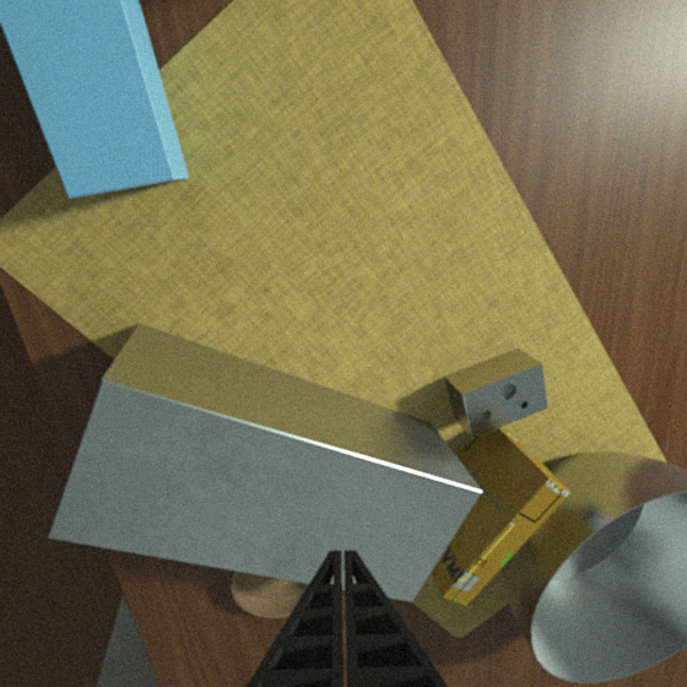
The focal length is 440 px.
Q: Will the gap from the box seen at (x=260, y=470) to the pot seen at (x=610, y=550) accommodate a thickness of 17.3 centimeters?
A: no
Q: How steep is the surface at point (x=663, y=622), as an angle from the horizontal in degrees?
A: about 85 deg
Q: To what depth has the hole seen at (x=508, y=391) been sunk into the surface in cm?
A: about 0.4 centimeters
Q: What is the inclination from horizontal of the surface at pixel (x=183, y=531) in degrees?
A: about 0 deg
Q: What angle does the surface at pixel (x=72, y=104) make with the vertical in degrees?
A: about 90 deg
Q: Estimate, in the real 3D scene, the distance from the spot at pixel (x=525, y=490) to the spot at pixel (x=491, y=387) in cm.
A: about 7.3 centimeters
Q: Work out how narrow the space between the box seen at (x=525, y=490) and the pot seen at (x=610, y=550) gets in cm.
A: about 3.5 centimeters
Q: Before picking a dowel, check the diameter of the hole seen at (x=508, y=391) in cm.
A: about 1.3 centimeters
